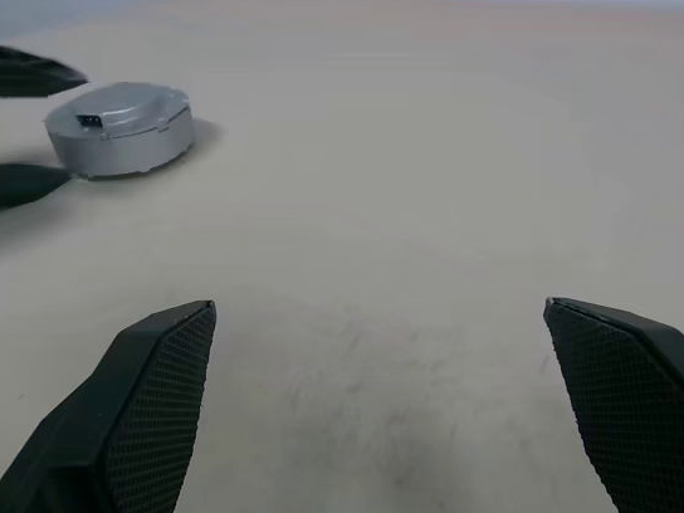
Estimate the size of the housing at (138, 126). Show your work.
Real span ~ 8.1 cm
Edges: (51, 142), (191, 117)
Span in the image = sqrt((191 - 51)**2 + (142 - 117)**2) = 142 px
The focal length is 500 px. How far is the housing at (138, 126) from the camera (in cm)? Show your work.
Depth = focal length * real span / span in the image = 500 * 8.1 / 142 = 28.5 cm
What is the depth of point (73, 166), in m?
0.293
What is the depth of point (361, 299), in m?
0.203
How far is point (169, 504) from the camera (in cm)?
7.6
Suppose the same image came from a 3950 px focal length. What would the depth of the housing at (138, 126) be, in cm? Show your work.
Depth = focal length * real span / span in the image = 3950 * 8.1 / 142 = 225.3 cm
